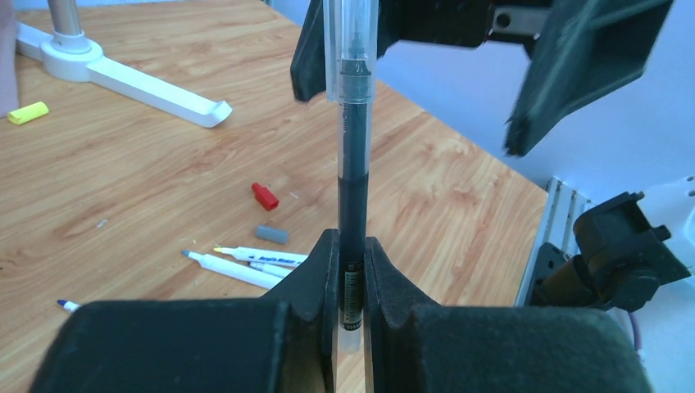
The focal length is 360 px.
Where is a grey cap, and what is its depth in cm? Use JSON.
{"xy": [271, 233], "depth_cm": 34.5}
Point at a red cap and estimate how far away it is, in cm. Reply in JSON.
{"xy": [266, 198], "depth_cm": 36.9}
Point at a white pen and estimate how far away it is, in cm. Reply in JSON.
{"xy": [244, 254], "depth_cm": 32.1}
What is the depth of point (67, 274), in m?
0.27
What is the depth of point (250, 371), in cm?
3.2
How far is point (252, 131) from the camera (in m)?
0.45
